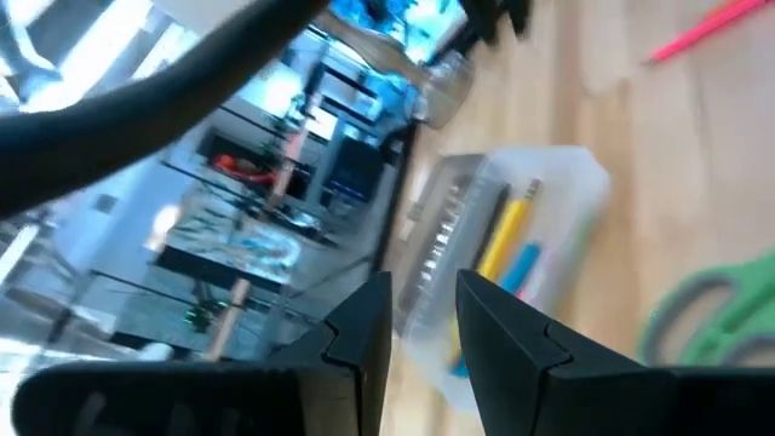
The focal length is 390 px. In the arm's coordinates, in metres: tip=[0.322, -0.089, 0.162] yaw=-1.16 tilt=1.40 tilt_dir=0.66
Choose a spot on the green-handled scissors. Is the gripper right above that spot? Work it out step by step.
Green-handled scissors: pixel (711, 321)
Going straight down, the gripper lands: below the picture
Offset right in the picture: about 0.019 m
Offset up in the picture: about 0.052 m
Picture right, in the arm's axes = (cos(yaw), sin(yaw)) = (cos(-1.16), sin(-1.16)) = (0.399, -0.917)
Picture up, in the arm's axes = (-sin(yaw), cos(yaw)) = (0.917, 0.399)
Move = offset right * picture right + offset up * picture up = 0.019 * (0.399, -0.917) + 0.052 * (0.917, 0.399) = (0.055, 0.003) m
Target = tip + move = (0.322, -0.089) + (0.055, 0.003) = (0.377, -0.086) m
Length of the move = sqrt(0.055^2 + 0.003^2) = 0.055 m
Lined up (within 0.02 m)? 0.055 >= 0.02, so no
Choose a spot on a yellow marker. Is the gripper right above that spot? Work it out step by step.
Yellow marker: pixel (501, 247)
Going straight down, the gripper lands: below the picture
Offset right in the picture: about -0.077 m
Offset up in the picture: about 0.196 m
Picture right, in the arm's axes = (cos(yaw), sin(yaw)) = (cos(-1.16), sin(-1.16)) = (0.399, -0.917)
Picture up, in the arm's axes = (-sin(yaw), cos(yaw)) = (0.917, 0.399)
Move = offset right * picture right + offset up * picture up = -0.077 * (0.399, -0.917) + 0.196 * (0.917, 0.399) = (0.149, 0.149) m
Target = tip + move = (0.322, -0.089) + (0.149, 0.149) = (0.471, 0.060) m
Length of the move = sqrt(0.149^2 + 0.149^2) = 0.211 m
Lined up (within 0.02 m)? 0.211 >= 0.02, so no
